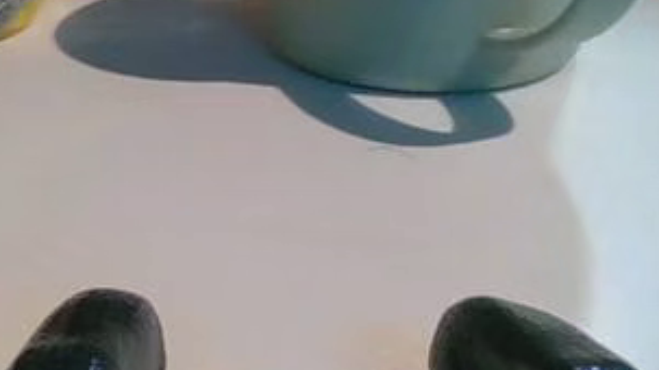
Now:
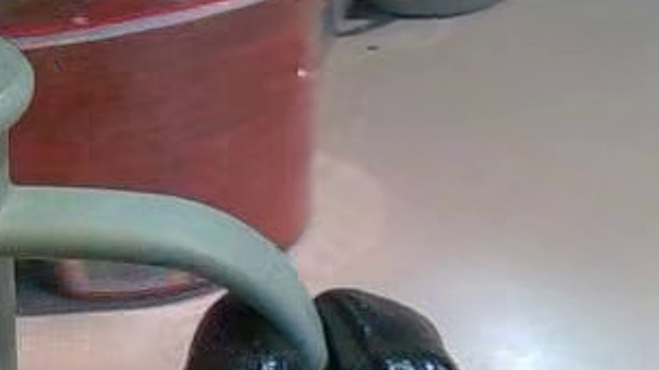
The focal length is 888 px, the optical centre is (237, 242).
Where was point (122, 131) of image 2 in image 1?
out of view
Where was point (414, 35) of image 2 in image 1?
out of view
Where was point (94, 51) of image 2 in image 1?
out of view
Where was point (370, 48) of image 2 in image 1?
out of view
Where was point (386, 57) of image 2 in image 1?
out of view
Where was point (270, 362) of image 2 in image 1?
on the gripper
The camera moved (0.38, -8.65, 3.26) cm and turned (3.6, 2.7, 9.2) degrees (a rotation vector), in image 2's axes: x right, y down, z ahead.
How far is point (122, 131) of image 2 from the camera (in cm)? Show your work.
Match in image 1: out of view, so can't triangulate
Estimated depth: about 23.3 cm
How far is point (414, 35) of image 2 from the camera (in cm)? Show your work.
Match in image 1: out of view, so can't triangulate
Estimated depth: about 45.8 cm
